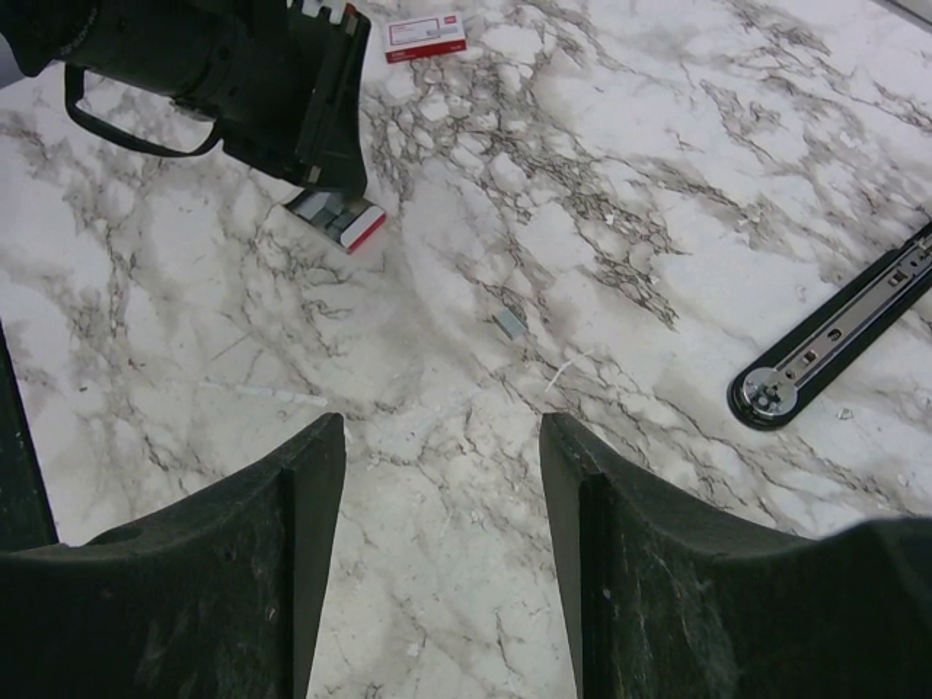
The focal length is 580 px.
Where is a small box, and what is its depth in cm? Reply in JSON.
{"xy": [434, 35], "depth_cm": 48.0}
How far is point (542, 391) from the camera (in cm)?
34.2
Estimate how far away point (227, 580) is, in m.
0.07
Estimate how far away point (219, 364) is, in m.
0.37
